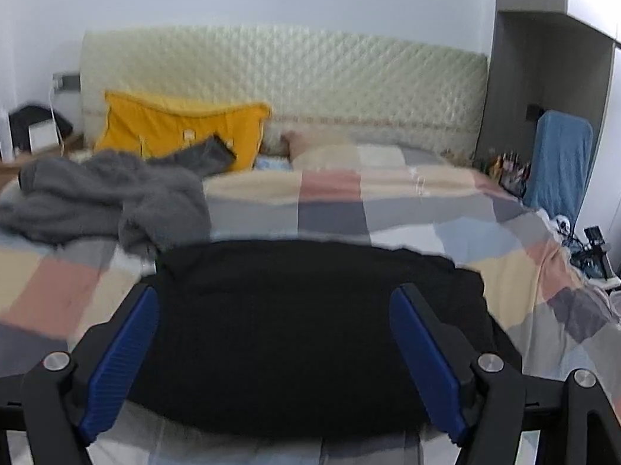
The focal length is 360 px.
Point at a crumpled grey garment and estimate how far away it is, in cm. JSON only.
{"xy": [99, 199], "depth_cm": 82.4}
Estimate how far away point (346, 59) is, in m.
1.34
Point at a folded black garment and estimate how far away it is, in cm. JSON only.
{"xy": [307, 333], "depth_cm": 37.7}
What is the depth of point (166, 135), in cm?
126.2
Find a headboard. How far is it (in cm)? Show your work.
Position in the image: (281, 80)
Edge pixels: (279, 134), (286, 26)
Size in the image = sqrt((286 - 279)^2 + (134 - 26)^2) = 108 px
Actual size: about 42.8 cm
Distance = focal length * actual size / size in the image = 360 * 42.8 / 108 = 142.7 cm
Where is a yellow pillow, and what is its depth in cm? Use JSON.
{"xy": [183, 128], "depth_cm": 127.6}
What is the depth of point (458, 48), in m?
1.32
